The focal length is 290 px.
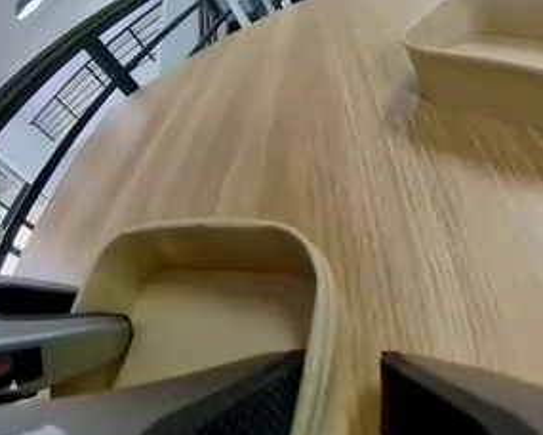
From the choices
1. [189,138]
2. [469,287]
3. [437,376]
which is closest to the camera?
[437,376]

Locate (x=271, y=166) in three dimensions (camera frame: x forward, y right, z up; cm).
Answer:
(22.1, -0.1, 3.9)

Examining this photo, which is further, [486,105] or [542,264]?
[486,105]

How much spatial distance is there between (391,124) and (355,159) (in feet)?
0.122

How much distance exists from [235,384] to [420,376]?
0.055 m

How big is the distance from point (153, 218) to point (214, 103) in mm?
170

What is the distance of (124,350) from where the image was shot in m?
0.161

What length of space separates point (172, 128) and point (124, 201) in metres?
0.118

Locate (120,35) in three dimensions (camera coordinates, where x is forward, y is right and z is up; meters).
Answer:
(4.424, -2.750, 3.060)

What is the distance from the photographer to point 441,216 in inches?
4.95

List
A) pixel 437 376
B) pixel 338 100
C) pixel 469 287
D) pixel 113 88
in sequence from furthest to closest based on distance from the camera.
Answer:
pixel 113 88
pixel 338 100
pixel 469 287
pixel 437 376

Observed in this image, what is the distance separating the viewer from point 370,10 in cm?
31.2

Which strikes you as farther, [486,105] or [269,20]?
[269,20]

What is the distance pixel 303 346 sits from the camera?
0.410 feet

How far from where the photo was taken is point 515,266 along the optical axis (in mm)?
93

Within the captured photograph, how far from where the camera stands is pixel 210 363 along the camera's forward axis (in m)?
0.140

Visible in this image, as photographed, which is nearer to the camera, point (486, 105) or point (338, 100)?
point (486, 105)

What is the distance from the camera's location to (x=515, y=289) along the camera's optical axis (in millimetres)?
89

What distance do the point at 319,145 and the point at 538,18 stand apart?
7.81 inches

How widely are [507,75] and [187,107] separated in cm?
39.4

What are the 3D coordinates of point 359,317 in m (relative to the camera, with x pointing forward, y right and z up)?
(0.123, 0.039, -0.047)

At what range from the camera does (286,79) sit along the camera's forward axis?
0.974 ft

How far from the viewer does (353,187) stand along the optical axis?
167 millimetres
